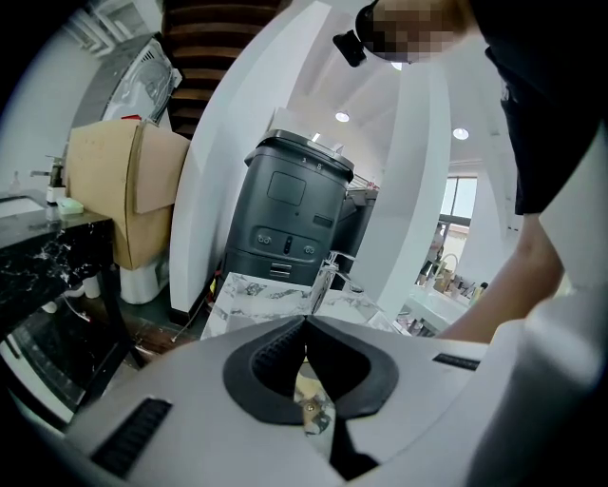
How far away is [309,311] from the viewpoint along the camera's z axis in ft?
1.147

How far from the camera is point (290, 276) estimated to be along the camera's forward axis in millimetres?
727

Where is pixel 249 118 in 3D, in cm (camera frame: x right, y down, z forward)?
(-33.5, -78.3, 67.9)

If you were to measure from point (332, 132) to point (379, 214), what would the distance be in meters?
5.092

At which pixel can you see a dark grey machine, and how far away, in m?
(289, 214), 0.648 m

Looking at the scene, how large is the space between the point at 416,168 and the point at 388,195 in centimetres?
17.2

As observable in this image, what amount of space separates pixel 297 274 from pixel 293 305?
1.231 ft

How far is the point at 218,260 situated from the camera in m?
1.038

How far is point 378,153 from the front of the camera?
14.309 ft

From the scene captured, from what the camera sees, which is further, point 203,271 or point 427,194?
point 203,271

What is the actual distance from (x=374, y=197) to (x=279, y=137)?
27.39 inches

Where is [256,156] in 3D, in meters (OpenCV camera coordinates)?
(-0.225, -0.421, 0.594)

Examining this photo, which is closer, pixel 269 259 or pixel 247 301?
pixel 247 301

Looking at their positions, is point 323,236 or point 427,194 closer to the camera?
point 427,194

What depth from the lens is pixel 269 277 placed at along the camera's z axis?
0.688 m

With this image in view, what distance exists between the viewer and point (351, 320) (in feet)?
1.267

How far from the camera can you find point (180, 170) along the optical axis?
1.342 feet

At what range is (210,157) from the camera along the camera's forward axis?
0.452m
